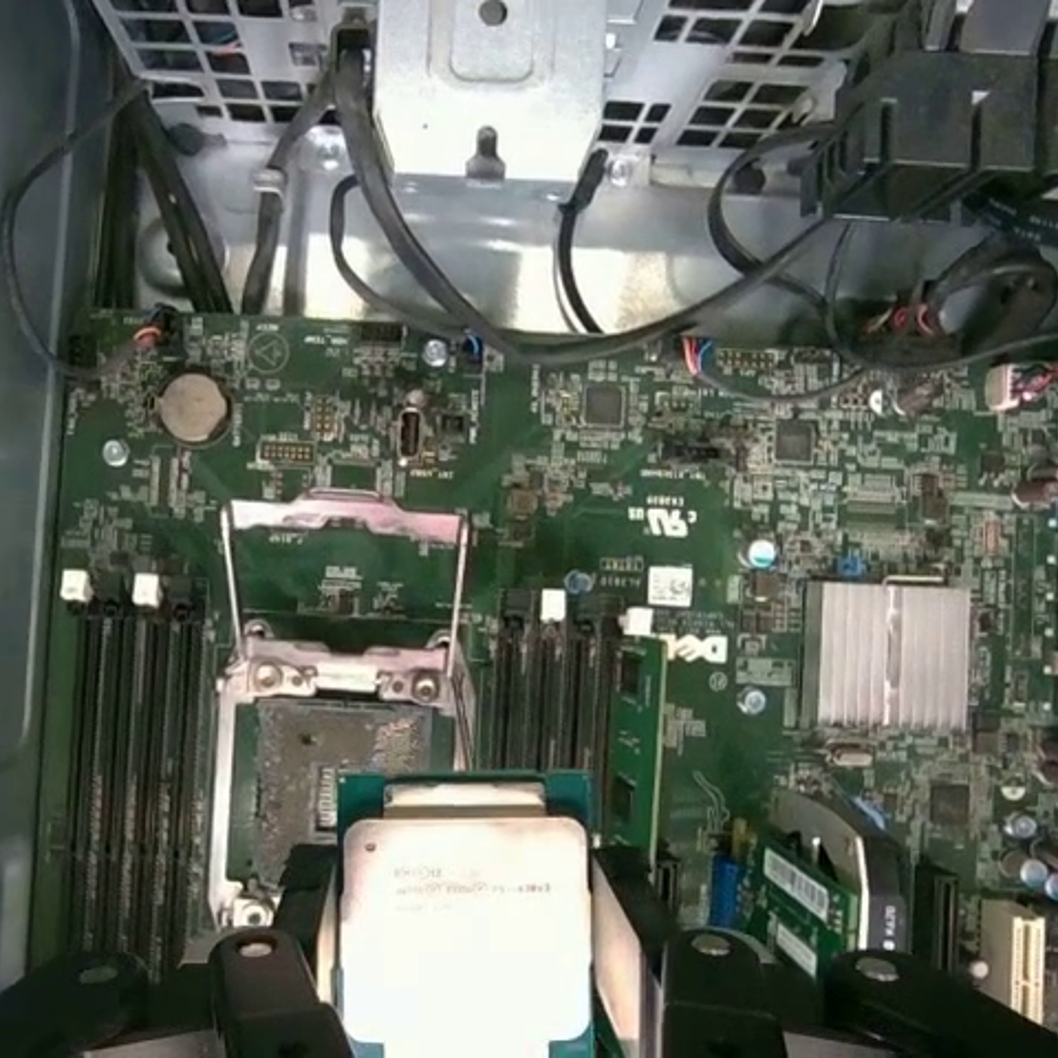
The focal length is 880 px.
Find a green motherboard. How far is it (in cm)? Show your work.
Pixel: (666, 527)
Edge pixels: (49, 643), (1048, 643)
Apparent span = 1048 - 49 = 999 px
Real span: about 29.9 cm
Distance from the camera = focal length * real span / apparent span = 880 * 29.9 / 999 = 26.3 cm
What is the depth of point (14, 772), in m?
0.247
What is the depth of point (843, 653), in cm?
24.9
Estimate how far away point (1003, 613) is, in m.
0.261
